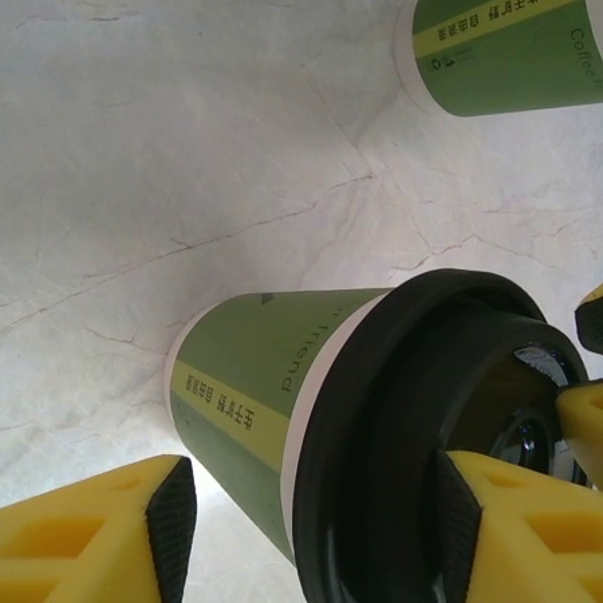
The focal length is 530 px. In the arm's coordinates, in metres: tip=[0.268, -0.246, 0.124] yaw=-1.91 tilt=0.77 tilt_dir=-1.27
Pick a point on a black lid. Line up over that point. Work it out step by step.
Black lid: pixel (421, 417)
Going straight down, the gripper lands at: (310, 482)
Offset right in the picture ≈ 0.016 m
Offset up in the picture ≈ 0.012 m
Picture right, in the arm's axes = (cos(yaw), sin(yaw)) = (cos(-1.91), sin(-1.91)) = (-0.333, -0.943)
Picture up, in the arm's axes = (-sin(yaw), cos(yaw)) = (0.943, -0.333)
Move = offset right · picture right + offset up · picture up = 0.016 · (-0.333, -0.943) + 0.012 · (0.943, -0.333) = (0.006, -0.019) m
Goal = tip + move = (0.268, -0.246) + (0.006, -0.019) = (0.274, -0.265) m
Distance to move = √(0.006² + (-0.019)²) = 0.01992 m
Lined up before the move (within 0.02 m)? 0.01992 < 0.02, so yes
